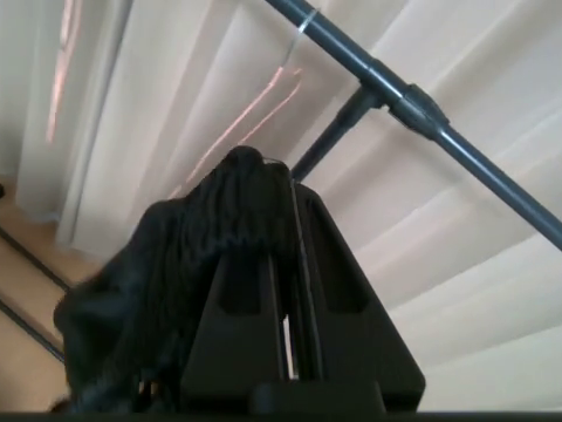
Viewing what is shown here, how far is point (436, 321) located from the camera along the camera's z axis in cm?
84.0

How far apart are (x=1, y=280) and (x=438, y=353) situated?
1.265m

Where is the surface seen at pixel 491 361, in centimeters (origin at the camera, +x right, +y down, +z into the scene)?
(44.2, 31.8, 83.9)

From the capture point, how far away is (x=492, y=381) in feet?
2.876

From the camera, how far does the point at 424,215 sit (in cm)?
69.8

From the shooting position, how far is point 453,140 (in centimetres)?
32.3

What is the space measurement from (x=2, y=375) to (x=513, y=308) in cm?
127.4

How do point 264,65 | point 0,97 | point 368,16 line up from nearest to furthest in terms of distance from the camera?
point 368,16, point 264,65, point 0,97

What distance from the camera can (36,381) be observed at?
1045mm

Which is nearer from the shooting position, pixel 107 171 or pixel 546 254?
pixel 546 254

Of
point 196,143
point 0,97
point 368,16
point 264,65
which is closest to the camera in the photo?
point 368,16

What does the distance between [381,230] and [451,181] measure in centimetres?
16.6

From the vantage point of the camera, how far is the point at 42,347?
3.604 ft

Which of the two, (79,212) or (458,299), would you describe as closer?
(458,299)

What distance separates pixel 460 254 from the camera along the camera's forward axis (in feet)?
2.342

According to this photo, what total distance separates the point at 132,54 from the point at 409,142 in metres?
0.544

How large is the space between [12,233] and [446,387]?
1.386m

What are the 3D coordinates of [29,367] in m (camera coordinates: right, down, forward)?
(-0.737, 0.460, 1.055)

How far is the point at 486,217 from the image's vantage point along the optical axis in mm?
650

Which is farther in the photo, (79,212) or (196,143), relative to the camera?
(79,212)

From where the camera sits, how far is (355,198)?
757mm

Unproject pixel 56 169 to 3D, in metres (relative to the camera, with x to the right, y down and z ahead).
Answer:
(-0.702, -0.130, 1.138)

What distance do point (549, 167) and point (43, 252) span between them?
1383 millimetres
